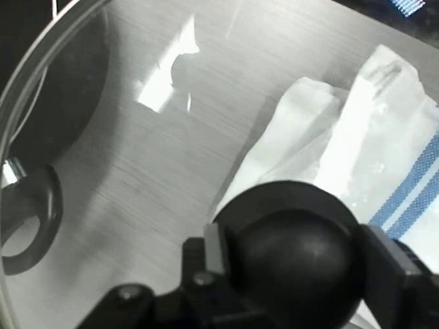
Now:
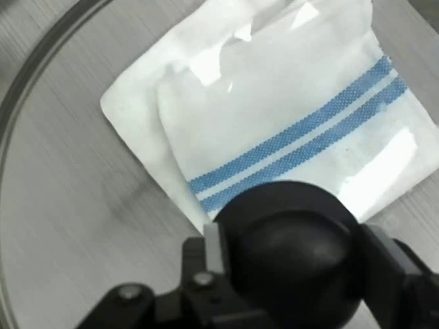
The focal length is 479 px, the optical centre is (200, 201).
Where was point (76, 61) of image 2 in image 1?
[173, 204]
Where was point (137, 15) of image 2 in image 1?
[211, 149]
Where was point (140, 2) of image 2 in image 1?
[209, 137]
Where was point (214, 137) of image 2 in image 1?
hidden
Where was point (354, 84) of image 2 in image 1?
[429, 146]
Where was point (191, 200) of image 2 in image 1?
hidden
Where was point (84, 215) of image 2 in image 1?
out of view
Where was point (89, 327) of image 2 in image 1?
on the gripper
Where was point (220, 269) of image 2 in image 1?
on the gripper
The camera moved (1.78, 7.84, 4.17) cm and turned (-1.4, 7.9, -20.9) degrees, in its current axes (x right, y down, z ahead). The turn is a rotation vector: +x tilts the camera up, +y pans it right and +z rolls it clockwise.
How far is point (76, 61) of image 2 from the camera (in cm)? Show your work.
Match in image 1: (173, 204)
Lens distortion: small
Without the rotation = (173, 204) rotated by (1.4, -7.9, 20.9) degrees = (110, 170)
Parallax in y = 170 - 61 = 109 px
Pixels from centre = 170 - 201 = -31 px
Depth = (focal length * move down - pixels from centre * move ahead) / parallax = (479 * 7.84 - (-31) * 4.17) / 109 = (3755.36 - (-129.27)) / 109 = 3884.63 / 109 = 35.6 cm
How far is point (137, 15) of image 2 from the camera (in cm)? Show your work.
Match in image 1: (211, 149)
Lens distortion: small
Without the rotation = (211, 149) rotated by (1.4, -7.9, 20.9) degrees = (166, 133)
Parallax in y = 133 - 15 = 118 px
Pixels from centre = 133 - 201 = -68 px
Depth = (focal length * move down - pixels from centre * move ahead) / parallax = (479 * 7.84 - (-68) * 4.17) / 118 = (3755.36 - (-283.56)) / 118 = 4038.92 / 118 = 34.2 cm
